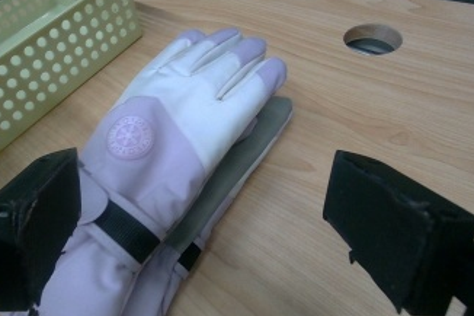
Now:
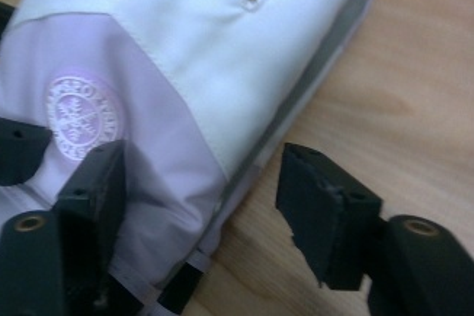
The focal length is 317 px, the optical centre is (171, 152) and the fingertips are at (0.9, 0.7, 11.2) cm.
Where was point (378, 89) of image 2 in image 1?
[298, 157]
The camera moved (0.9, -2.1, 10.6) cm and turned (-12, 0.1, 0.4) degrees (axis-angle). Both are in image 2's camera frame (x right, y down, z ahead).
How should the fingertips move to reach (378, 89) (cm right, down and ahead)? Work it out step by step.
Same point in image 1: (298, 157)
Lens distortion: small
With the camera's turn undone = (298, 157) rotated by (12, -0.1, -0.4) degrees = (300, 89)
Parallax in x = 300 - 378 = -78 px
Pixels from centre = 300 - 171 = 129 px
Depth = (focal length * move right - pixels from centre * move ahead) / parallax = (317 * 0.9 - 129 * 10.6) / (-78) = (285.3 - 1367.4) / (-78) = -1082.1 / (-78) = 13.9 cm
Right of the camera = (x - centre x) * depth / focal length = (378 - 171) * 13.9 / 317 = 9.1 cm
Down from the camera = (y - centre y) * depth / focal length = (89 - 152) * 13.9 / 317 = -2.8 cm
Offset = (right, down, depth) - fingertips = (9.1, -2.8, 13.9) - (0.9, 0.7, 11.2) = (8.2, -3.5, 2.7) cm
Is that point where the fingertips would close? no
